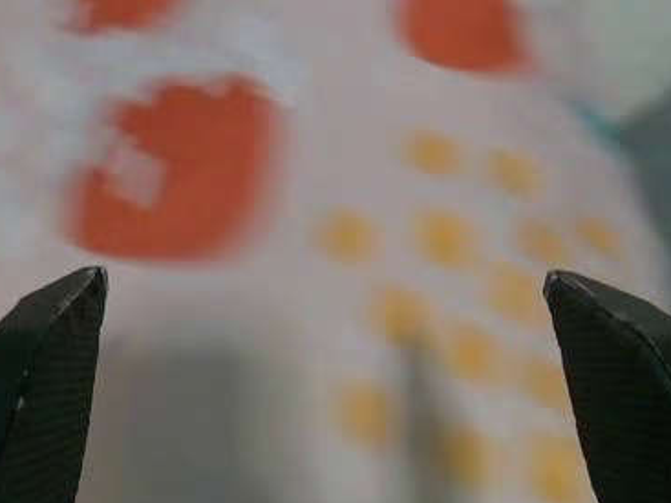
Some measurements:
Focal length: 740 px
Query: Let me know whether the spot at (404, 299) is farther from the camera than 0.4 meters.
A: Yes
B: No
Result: B
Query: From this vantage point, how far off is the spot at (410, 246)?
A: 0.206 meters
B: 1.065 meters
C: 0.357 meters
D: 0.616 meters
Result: A
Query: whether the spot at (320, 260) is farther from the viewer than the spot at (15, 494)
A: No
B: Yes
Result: B
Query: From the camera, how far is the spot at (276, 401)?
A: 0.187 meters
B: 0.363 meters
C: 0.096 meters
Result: A
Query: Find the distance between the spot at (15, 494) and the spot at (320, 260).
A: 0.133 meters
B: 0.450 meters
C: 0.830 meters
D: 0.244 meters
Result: A
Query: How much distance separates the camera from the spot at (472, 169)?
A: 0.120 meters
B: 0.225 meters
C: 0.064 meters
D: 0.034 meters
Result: B
